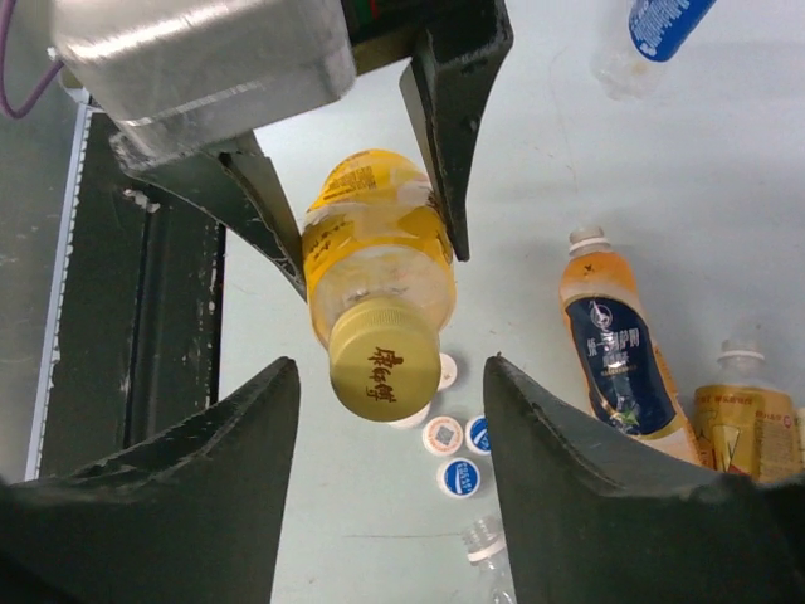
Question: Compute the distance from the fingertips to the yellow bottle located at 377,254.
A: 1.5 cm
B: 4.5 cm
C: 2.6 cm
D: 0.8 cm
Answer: B

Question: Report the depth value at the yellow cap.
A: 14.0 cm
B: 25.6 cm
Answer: A

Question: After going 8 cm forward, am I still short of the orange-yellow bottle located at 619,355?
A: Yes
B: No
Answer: A

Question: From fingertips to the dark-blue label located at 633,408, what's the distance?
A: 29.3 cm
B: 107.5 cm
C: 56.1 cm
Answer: A

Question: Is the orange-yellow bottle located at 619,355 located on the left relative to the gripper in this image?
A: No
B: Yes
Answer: A

